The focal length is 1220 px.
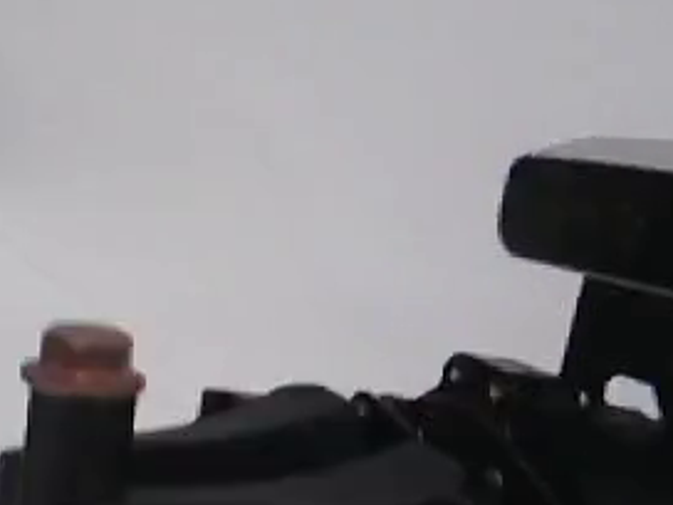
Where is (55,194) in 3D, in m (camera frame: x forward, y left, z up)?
(0.821, 0.191, 0.040)

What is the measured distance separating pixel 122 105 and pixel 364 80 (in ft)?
0.547

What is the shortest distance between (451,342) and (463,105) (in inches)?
5.43

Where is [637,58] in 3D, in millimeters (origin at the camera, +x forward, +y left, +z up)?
(670, -155, 100)

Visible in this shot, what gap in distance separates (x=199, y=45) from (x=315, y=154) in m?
0.102

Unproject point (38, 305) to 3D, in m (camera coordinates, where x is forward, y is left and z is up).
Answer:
(0.719, 0.179, -0.032)

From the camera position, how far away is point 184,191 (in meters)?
0.785

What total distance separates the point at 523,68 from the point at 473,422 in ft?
1.581

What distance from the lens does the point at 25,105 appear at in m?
0.818

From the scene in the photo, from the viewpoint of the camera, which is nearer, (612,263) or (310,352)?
(612,263)

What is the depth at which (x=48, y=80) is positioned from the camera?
80.9 cm

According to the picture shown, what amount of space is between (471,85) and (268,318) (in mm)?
191

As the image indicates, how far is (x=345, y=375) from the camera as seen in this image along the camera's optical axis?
75.9 centimetres

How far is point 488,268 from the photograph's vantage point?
0.716 m

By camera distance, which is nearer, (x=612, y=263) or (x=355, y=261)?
(x=612, y=263)

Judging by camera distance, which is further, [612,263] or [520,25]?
[520,25]

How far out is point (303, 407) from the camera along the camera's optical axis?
0.238 meters

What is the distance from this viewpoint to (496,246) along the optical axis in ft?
2.331

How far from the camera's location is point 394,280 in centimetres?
73.8

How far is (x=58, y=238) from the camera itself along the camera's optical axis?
81.6 centimetres

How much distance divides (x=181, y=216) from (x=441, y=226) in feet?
0.567
